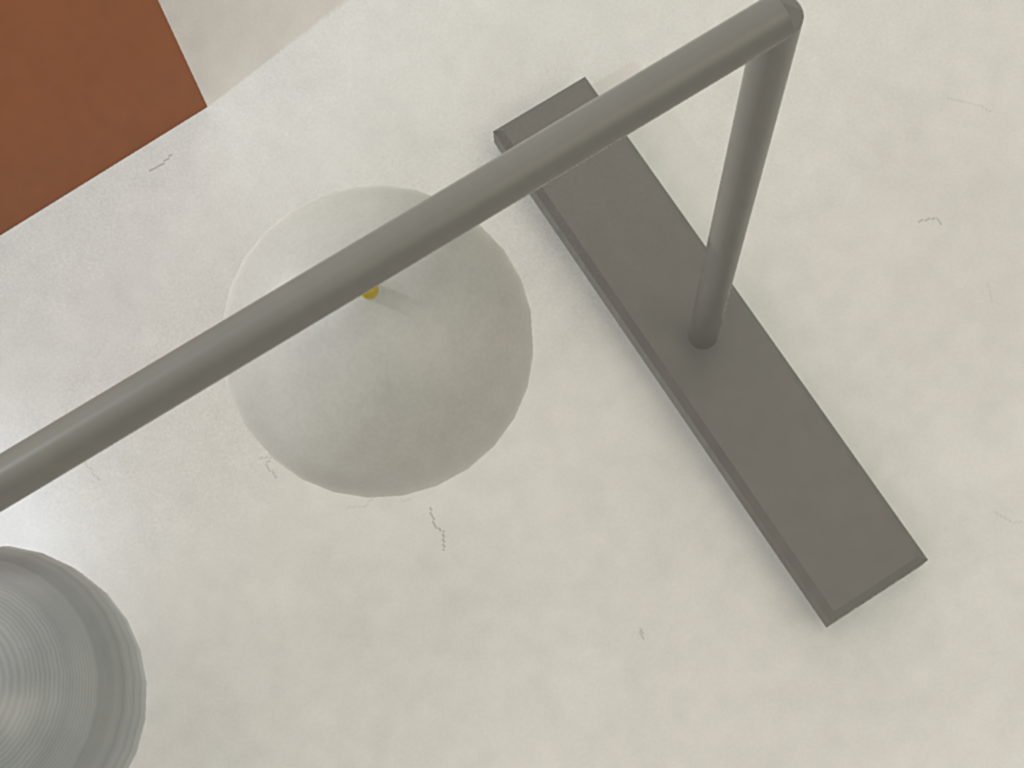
Query: How far would I have to move to get from the ball at x=386, y=355 to pixel x=891, y=570 in a straight line? (Unit: m) Digits only.
Result: 0.198
Query: Which sits further from the lens, the ball at x=386, y=355 or pixel x=157, y=12?
Result: pixel x=157, y=12
Query: What depth does the camera see pixel x=303, y=292 at? (Unit: m) Digits only.
Result: 0.279
Query: Depth of pixel x=891, y=570 from the viewer? (Unit: m) Digits only.
Result: 0.446
